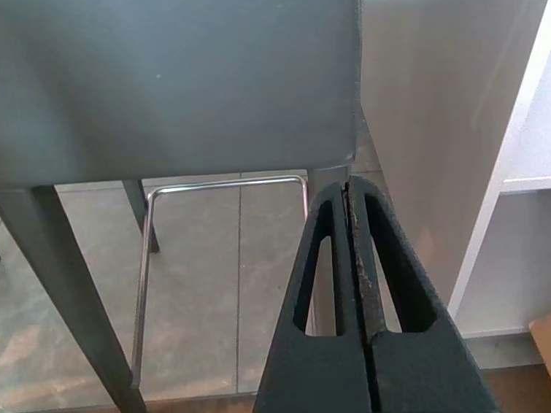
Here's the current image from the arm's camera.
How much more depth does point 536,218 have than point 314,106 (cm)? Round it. ~51cm.
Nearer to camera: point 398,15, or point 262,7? Point 262,7.
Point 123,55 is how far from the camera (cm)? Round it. ~38cm.
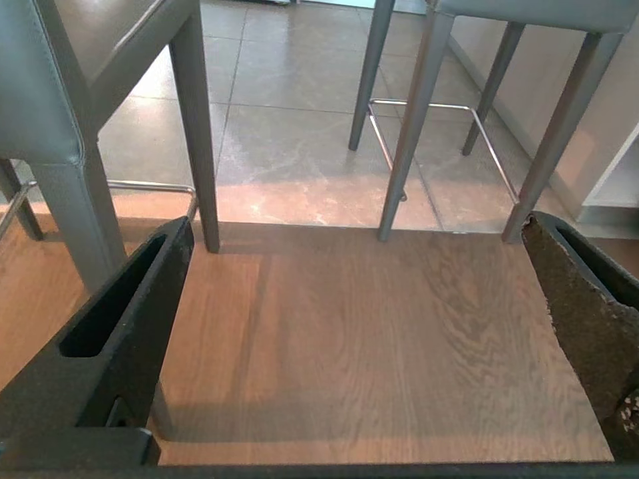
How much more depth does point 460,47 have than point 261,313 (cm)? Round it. ~108cm.
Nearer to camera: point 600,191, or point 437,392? Point 437,392.
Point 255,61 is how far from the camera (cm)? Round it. ~172cm.
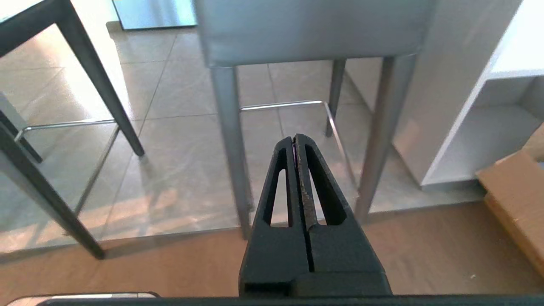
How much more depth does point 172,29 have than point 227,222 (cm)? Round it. ~114cm.
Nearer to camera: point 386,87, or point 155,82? Point 386,87.
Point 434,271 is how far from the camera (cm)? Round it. ~72cm.
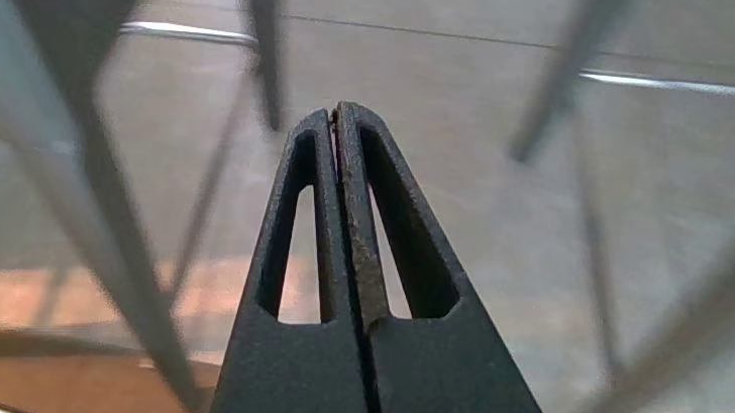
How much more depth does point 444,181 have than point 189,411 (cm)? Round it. ~19cm.
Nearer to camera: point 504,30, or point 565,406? Point 565,406.
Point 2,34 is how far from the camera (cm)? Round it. ~24cm.
